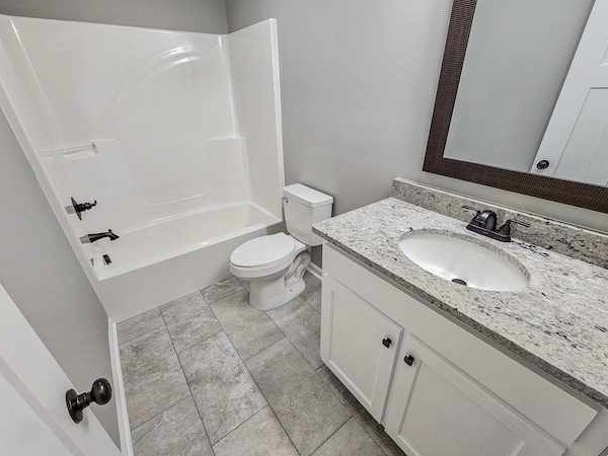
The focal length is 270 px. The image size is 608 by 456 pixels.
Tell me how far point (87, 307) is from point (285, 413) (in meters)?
1.05

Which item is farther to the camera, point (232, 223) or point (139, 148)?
point (232, 223)

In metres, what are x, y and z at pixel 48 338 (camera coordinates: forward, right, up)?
(0.69, -0.66, -0.29)

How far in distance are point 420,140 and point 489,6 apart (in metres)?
0.49

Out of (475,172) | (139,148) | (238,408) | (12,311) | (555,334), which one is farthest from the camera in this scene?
(139,148)

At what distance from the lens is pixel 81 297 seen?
119 cm

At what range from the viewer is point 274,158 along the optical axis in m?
2.20

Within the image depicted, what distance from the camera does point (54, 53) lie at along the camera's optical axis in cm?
171

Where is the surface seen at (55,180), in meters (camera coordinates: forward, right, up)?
(1.67, -1.55, 0.29)

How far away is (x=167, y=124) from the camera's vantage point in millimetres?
2228

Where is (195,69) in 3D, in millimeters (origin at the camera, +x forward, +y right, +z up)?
(2215, -894, 1298)

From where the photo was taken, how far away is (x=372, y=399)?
3.74 ft

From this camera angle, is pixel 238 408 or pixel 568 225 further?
pixel 238 408

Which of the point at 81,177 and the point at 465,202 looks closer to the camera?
the point at 465,202

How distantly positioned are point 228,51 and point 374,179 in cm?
179

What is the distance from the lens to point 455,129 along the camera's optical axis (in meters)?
1.14

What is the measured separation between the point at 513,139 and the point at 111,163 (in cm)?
248

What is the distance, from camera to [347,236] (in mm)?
1006

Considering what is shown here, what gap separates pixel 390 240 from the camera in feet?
3.26

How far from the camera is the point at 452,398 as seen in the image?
2.66ft

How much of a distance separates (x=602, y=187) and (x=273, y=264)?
1.45m

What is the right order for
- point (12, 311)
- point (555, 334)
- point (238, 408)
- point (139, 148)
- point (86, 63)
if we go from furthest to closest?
point (139, 148) → point (86, 63) → point (238, 408) → point (555, 334) → point (12, 311)

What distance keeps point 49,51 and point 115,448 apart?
2271mm
